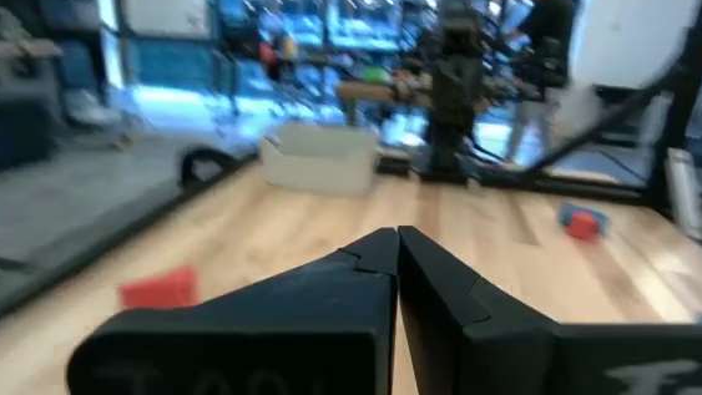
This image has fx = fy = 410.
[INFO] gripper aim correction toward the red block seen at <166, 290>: 17.9 cm to the left; 16.2 cm down
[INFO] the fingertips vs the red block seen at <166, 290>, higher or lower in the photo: higher
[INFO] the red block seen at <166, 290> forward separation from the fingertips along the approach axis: 20.2 cm
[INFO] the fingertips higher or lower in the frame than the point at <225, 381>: higher
